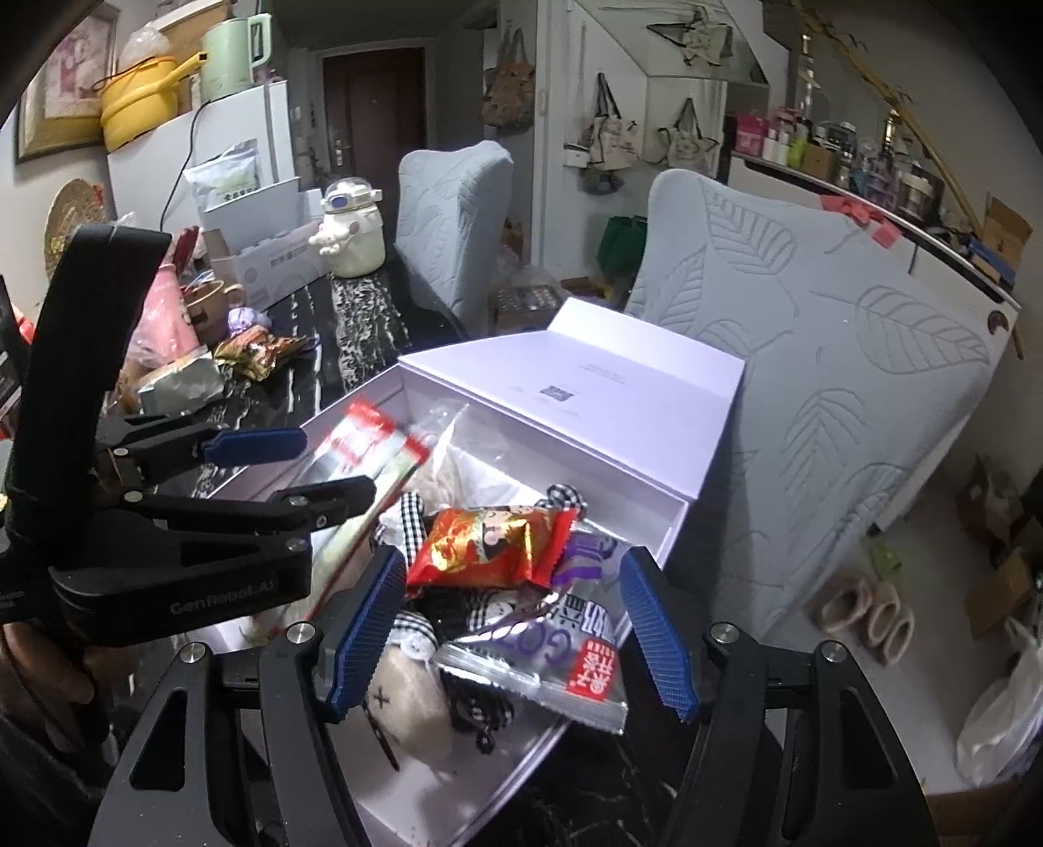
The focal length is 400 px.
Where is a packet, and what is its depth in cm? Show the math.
Location: (501, 545)
Opposite edges: (422, 546), (564, 547)
Size in pixels = sqrt((564 - 422)^2 + (547 - 546)^2) = 142 px
True size ≈ 5.8 cm
Depth = focal length * true size / size in pixels = 400 * 5.8 / 142 = 16.3 cm
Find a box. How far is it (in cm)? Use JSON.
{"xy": [610, 404], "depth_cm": 27.5}
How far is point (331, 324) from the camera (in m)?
0.461
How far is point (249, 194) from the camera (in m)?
0.438
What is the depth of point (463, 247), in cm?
46.9
